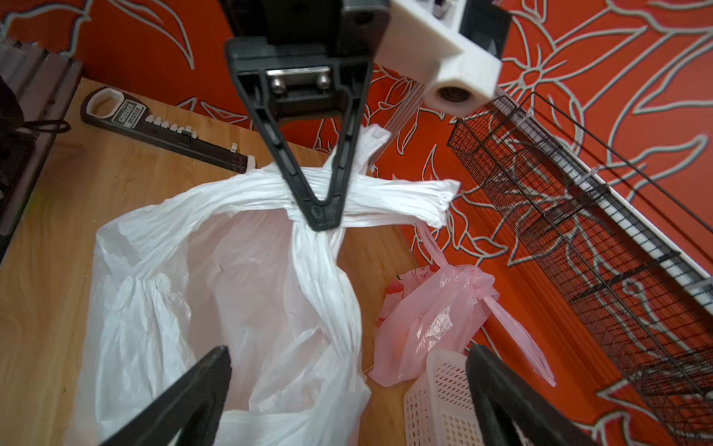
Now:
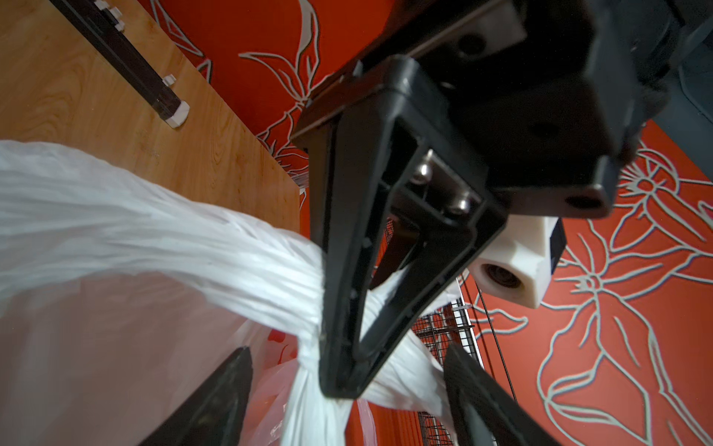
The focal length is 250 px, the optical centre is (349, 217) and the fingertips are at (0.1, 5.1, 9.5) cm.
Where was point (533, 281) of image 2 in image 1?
[461, 79]
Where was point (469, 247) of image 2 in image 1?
[351, 100]
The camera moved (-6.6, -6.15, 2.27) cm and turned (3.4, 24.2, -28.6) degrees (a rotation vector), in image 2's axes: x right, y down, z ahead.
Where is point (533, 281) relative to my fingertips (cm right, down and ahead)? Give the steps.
Match in image 1: (461, 79)
Lens distortion: small
Without the rotation = (461, 79) rotated by (-3.4, -24.2, 28.6) degrees = (391, 149)
Shift in x = 391 - 533 = -142 px
Pixels from centre = 391 - 349 = 42 px
Depth = (focal length * move right - pixels from centre * move ahead) / shift = (250 * (-6.6) - 42 * 2.27) / (-142) = (-1650 - 95.34) / (-142) = -1745.34 / (-142) = 12.3 cm
Right of the camera ≈ 9.1 cm
Down from the camera ≈ 2.9 cm
From the fingertips = (right, down, depth) - fingertips = (9.1, 2.9, 12.3) - (0.1, 5.1, 9.5) = (9.0, -2.2, 2.8) cm
Is that point where the fingertips would close? no
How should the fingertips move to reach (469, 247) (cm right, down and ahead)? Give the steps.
Match in image 1: (351, 100)
Lens distortion: small
Without the rotation = (351, 100) rotated by (-3.4, -24.2, 28.6) degrees = (301, 102)
Shift in x = 301 - 469 = -168 px
Pixels from centre = 301 - 349 = -48 px
Depth = (focal length * move right - pixels from centre * move ahead) / shift = (250 * (-6.6) - (-48) * 2.27) / (-168) = (-1650 - (-108.96)) / (-168) = -1541.04 / (-168) = 9.2 cm
Right of the camera = (x - centre x) * depth / focal length = (469 - 349) * 9.2 / 250 = 4.4 cm
Down from the camera = (y - centre y) * depth / focal length = (247 - 217) * 9.2 / 250 = 1.1 cm
From the fingertips = (right, down, depth) - fingertips = (4.4, 1.1, 9.2) - (0.1, 5.1, 9.5) = (4.3, -4.0, -0.3) cm
Is that point where the fingertips would close? no
